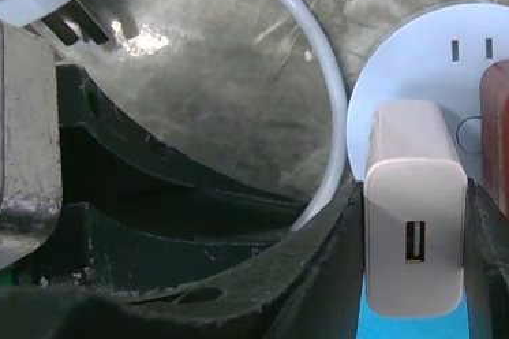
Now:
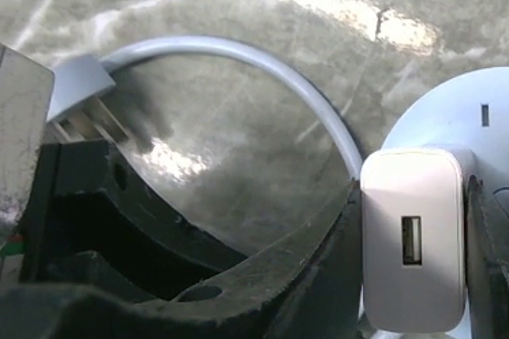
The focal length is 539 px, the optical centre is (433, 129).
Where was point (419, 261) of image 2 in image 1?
moved
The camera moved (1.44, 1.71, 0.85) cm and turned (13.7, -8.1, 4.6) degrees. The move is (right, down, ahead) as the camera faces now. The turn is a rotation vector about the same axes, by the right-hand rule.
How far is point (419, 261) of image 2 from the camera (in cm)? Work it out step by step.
In image 1: it moved, so can't triangulate
Depth by eye ≈ 13.9 cm
